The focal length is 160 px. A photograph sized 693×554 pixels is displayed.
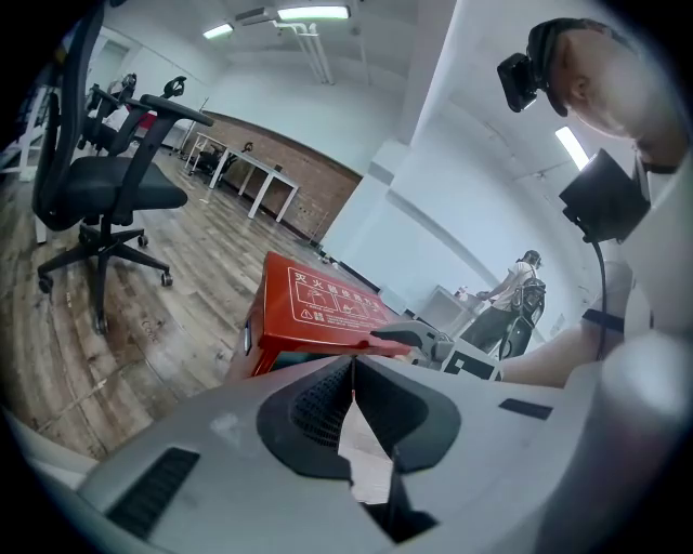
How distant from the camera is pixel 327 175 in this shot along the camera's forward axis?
251.7cm

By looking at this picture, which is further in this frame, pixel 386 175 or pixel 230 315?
pixel 386 175

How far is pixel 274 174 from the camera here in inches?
75.59

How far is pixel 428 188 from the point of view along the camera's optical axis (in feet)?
7.322

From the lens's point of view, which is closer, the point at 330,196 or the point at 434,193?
the point at 434,193

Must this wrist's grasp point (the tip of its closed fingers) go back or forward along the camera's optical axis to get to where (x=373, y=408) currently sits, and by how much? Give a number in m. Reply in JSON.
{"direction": "back", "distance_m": 0.029}

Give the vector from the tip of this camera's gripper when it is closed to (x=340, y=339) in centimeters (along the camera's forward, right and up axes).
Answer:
(14.1, -2.4, -4.6)

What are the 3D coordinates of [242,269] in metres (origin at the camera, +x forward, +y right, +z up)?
(1.071, -0.794, 0.050)

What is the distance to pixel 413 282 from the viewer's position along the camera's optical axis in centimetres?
266.3

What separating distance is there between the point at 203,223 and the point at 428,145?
3.175m

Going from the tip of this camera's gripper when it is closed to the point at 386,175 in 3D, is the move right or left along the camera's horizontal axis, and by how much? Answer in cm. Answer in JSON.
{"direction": "right", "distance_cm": 50.6}

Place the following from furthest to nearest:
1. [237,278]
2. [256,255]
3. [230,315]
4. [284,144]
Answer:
[284,144]
[256,255]
[237,278]
[230,315]

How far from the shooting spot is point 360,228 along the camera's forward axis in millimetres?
2457

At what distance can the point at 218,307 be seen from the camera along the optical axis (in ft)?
2.286

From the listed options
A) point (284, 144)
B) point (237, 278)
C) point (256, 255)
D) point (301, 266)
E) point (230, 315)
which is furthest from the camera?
point (284, 144)

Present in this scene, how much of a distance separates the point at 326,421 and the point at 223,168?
3855mm

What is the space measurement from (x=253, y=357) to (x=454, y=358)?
0.274 m

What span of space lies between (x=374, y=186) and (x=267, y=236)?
1679mm

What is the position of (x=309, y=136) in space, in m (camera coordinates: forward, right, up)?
(2.331, -0.736, 2.475)

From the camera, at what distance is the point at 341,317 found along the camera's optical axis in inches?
11.66

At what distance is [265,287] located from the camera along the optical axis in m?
0.225

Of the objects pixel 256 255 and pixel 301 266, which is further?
pixel 256 255

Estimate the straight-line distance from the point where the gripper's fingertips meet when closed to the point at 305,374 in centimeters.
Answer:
4.6

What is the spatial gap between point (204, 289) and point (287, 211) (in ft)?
7.940

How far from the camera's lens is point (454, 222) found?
228.4 cm

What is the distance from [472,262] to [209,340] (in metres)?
3.288

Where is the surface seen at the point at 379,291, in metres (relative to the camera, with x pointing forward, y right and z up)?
(2.671, 0.472, -0.245)
